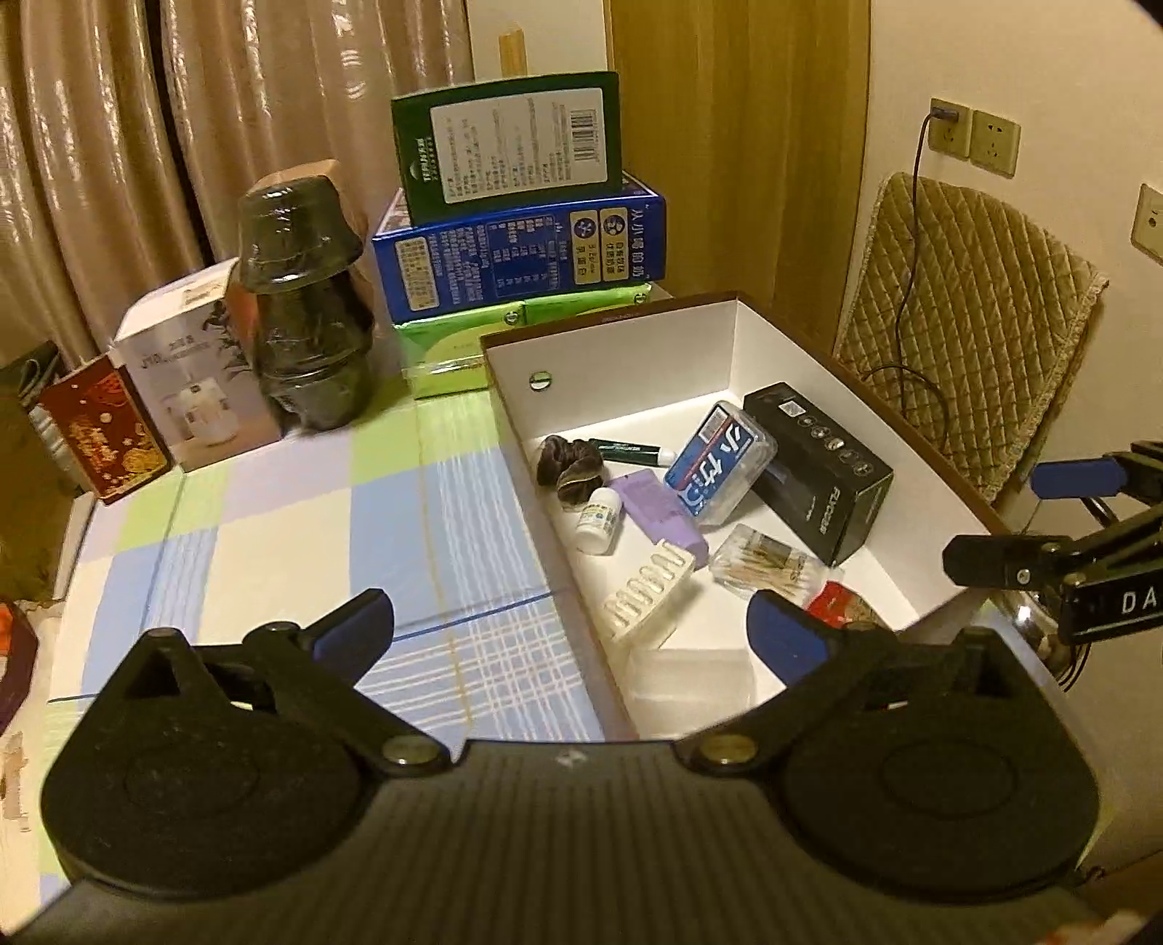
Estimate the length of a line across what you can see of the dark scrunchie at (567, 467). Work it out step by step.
Physical size ≈ 5.4 cm
Edge pixels: (564, 504), (576, 440)
Apparent size = √((576 - 564)² + (504 - 440)²) = 65 px
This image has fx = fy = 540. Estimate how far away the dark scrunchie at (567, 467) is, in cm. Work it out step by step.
Distance = focal length · physical size / apparent size = 540 · 5.4 / 65 = 44.9 cm
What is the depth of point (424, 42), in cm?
104.5
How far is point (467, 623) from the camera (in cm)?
36.9
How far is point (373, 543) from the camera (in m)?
0.427
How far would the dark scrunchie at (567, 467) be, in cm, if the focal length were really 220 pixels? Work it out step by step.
Distance = focal length · physical size / apparent size = 220 · 5.4 / 65 = 18.3 cm
